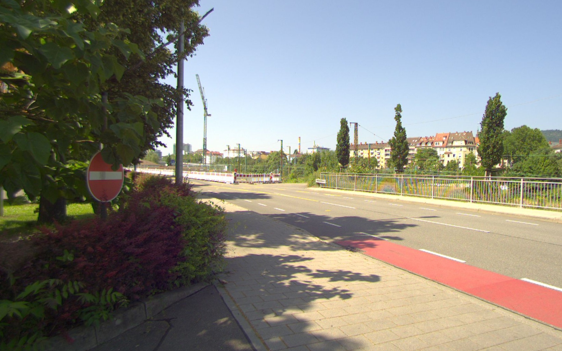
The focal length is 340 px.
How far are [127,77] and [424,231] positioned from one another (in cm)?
767

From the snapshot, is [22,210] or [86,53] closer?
[86,53]

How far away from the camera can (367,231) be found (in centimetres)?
839

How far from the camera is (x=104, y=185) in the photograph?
13848 mm

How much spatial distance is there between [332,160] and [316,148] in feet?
32.0

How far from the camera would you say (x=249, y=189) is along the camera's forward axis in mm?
22917

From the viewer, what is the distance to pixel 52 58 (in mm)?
2645

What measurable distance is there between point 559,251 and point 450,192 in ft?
42.4

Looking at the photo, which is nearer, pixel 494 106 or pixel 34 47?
pixel 34 47

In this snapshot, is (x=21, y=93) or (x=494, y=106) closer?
(x=21, y=93)

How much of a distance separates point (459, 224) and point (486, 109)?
11.3 metres

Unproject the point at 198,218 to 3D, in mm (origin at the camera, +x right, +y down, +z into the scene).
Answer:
(-934, 471, 3935)

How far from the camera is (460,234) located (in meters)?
8.13

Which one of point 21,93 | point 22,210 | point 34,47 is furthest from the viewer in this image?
point 22,210

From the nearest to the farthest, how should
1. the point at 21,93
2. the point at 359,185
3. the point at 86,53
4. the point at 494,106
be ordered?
the point at 86,53 → the point at 21,93 → the point at 494,106 → the point at 359,185

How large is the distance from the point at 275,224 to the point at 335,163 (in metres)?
35.9

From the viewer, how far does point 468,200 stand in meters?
16.1

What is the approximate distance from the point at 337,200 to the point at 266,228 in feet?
29.4

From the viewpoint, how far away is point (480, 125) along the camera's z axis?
58.3ft

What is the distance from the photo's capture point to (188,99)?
330 inches

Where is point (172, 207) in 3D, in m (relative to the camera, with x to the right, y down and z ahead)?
(-1.22, 0.34, 3.89)

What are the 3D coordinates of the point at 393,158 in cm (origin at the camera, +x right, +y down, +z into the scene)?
(827, -116, 2435)

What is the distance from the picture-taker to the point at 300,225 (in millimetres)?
8477
